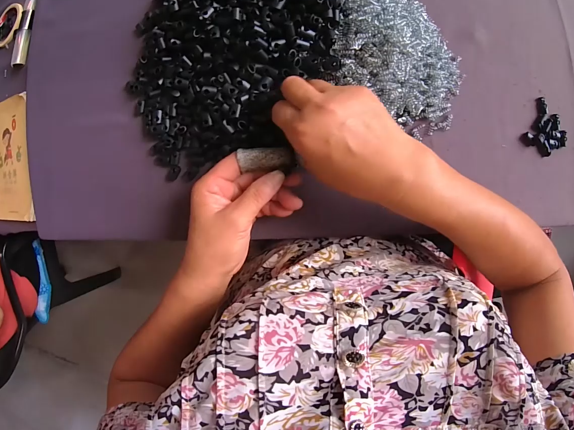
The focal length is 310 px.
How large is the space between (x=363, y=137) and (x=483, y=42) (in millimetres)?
215

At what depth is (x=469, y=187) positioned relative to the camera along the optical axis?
0.224 metres

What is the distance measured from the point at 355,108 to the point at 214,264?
17.0 centimetres

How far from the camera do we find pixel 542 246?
21.4 cm

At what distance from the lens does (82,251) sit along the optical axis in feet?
3.316

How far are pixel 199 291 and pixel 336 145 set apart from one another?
0.170 metres

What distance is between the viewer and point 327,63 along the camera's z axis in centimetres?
25.4

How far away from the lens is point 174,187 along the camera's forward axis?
0.328 metres

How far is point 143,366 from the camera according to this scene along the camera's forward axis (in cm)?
28.0

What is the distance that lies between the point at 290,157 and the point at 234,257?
0.331ft

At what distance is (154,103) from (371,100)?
226 millimetres

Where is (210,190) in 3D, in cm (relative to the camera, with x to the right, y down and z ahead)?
(-6.6, -2.1, 26.3)

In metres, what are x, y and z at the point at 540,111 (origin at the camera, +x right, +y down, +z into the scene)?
(0.302, -0.126, 0.264)

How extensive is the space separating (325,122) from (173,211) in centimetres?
20.6

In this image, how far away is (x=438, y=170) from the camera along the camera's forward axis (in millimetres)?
220

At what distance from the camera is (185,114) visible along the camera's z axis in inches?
11.81

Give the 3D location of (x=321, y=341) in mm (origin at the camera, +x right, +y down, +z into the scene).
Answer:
(23, 84, 192)

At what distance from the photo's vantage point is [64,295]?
748 mm
